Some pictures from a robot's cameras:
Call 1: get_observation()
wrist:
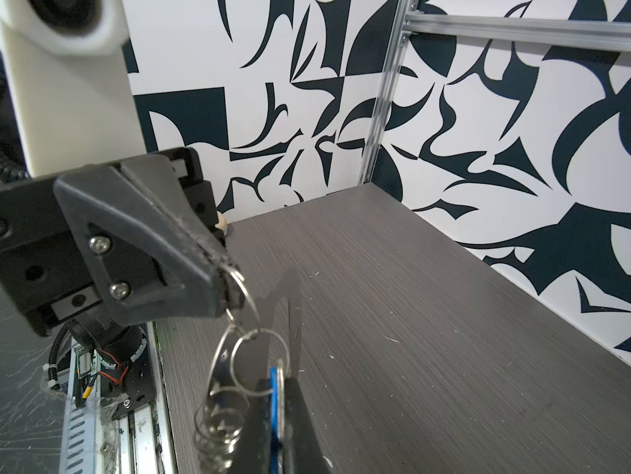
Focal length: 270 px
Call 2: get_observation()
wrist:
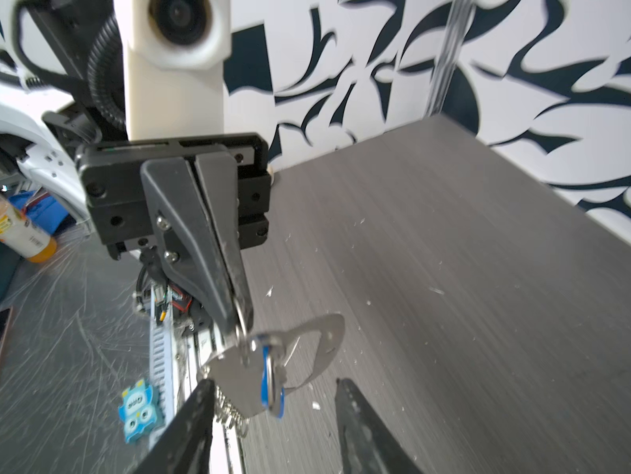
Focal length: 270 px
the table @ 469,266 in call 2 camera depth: 52 centimetres
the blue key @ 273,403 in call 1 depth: 8 centimetres
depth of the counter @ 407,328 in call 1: 52 centimetres
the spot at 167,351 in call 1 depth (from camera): 41 centimetres
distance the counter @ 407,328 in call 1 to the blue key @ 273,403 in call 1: 49 centimetres
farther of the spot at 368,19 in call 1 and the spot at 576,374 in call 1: The spot at 368,19 in call 1
